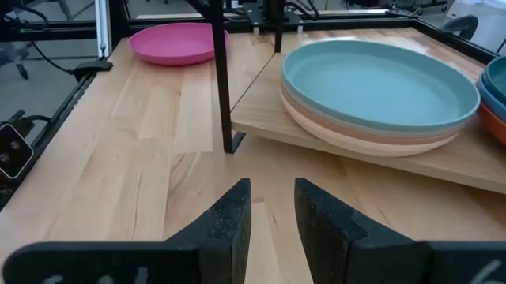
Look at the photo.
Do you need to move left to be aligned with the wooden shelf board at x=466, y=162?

No.

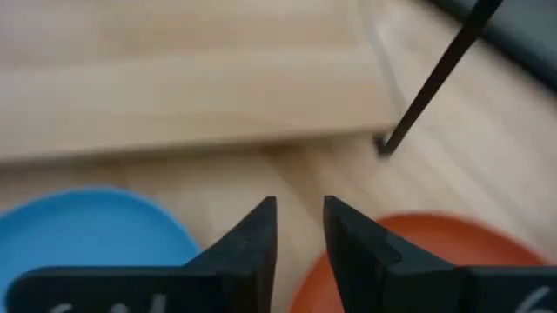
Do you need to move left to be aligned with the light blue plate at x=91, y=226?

Yes.

